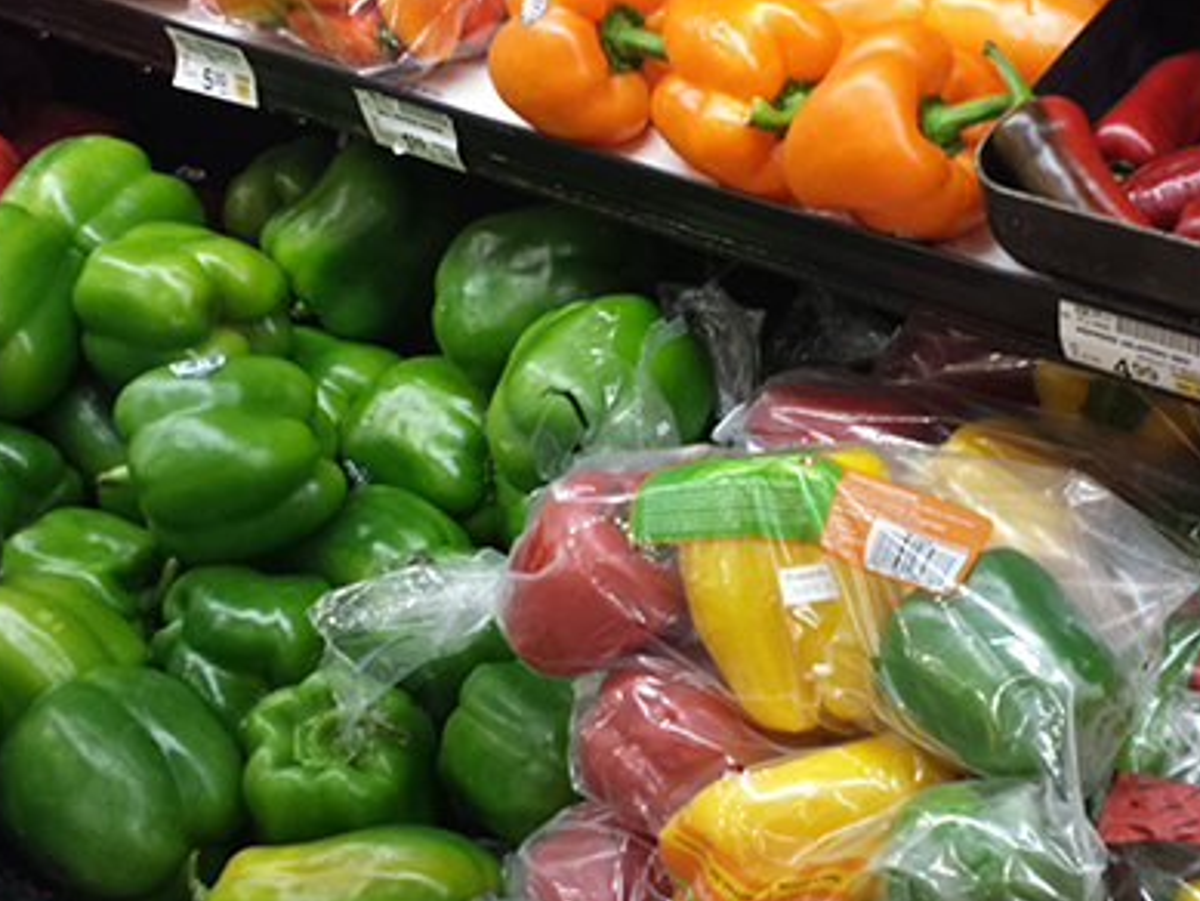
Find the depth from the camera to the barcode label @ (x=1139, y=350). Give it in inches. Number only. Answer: 27.1
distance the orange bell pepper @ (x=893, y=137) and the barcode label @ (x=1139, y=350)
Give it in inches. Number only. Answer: 4.4
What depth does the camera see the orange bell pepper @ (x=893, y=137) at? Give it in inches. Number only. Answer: 28.4
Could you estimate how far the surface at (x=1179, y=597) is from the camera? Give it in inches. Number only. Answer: 28.3
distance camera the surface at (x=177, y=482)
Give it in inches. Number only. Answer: 37.6
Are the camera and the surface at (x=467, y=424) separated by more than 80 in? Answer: No.
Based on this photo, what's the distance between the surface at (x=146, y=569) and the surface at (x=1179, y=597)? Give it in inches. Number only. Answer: 20.8
